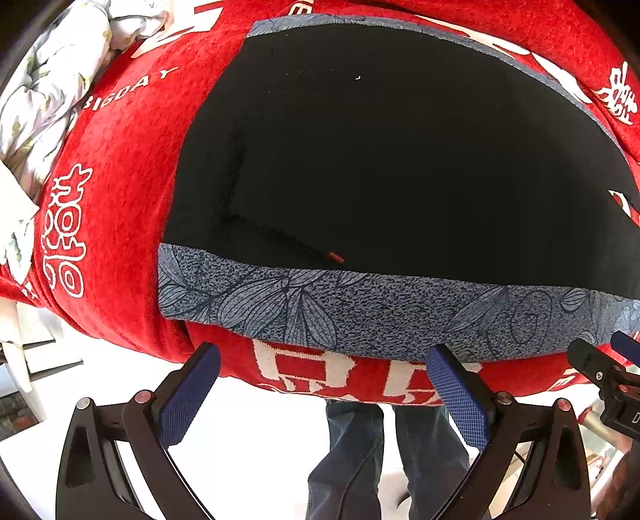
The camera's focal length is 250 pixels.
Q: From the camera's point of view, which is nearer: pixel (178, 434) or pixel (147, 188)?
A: pixel (178, 434)
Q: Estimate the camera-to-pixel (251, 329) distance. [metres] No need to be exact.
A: about 0.17 m
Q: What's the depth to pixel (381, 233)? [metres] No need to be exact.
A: about 0.15 m
